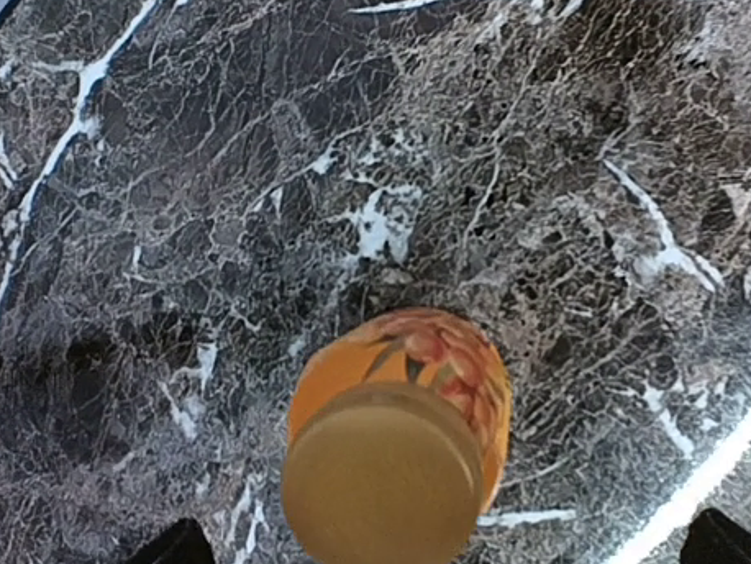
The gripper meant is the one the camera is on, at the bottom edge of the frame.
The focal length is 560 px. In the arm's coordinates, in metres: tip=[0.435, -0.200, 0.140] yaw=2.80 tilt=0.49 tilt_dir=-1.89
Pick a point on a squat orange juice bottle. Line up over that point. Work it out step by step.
Squat orange juice bottle: at (397, 418)
Going straight down, the gripper lands at: (451, 543)
Error right in the image: about -0.009 m
Error up in the image: about 0.025 m
Image right, in the arm's axes = (cos(yaw), sin(yaw)) = (cos(2.80), sin(2.80)) = (-0.942, 0.335)
Image up, in the arm's axes = (-sin(yaw), cos(yaw)) = (-0.335, -0.942)
Move = error right * image right + error up * image up = -0.009 * (-0.942, 0.335) + 0.025 * (-0.335, -0.942) = (0.000, -0.027) m
New position = tip + move = (0.435, -0.200) + (0.000, -0.027) = (0.435, -0.227) m
Length of the move = sqrt(0.000^2 + (-0.027)^2) = 0.027 m
Already lined up (within 0.02 m)? 0.027 >= 0.02, so no
